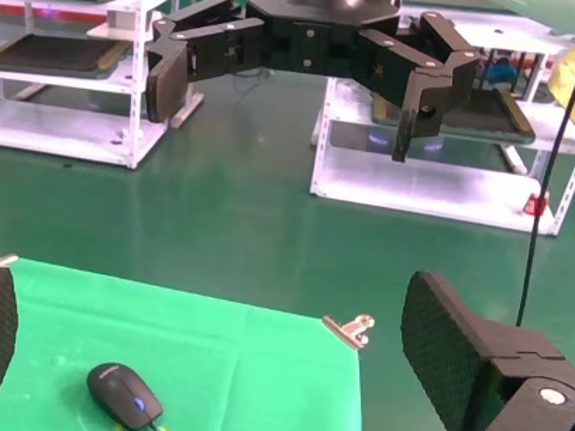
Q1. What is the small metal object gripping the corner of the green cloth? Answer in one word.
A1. Clip

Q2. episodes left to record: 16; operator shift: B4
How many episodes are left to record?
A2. 16 episodes

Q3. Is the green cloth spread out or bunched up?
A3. Spread out flat

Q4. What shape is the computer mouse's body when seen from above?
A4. A rounded oval

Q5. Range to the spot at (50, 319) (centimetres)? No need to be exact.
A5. Approximately 85 centimeters

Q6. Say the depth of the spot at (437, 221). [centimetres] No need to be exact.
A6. Approximately 245 centimeters

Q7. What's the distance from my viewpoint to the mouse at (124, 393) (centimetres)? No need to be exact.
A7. Approximately 70 centimeters

